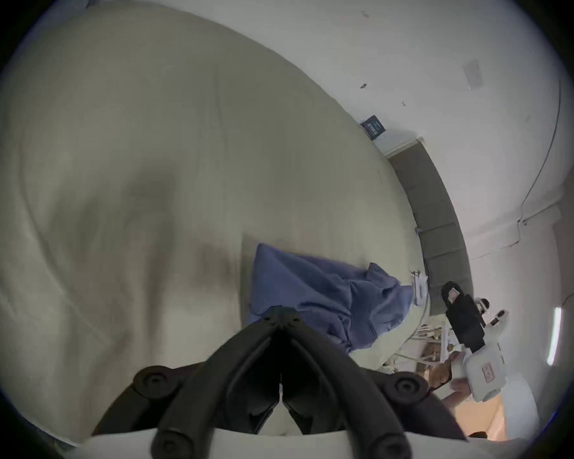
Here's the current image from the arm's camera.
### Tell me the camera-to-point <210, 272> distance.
150 mm

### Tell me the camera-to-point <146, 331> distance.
96 mm

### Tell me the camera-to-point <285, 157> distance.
281 mm

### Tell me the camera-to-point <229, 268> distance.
163 mm

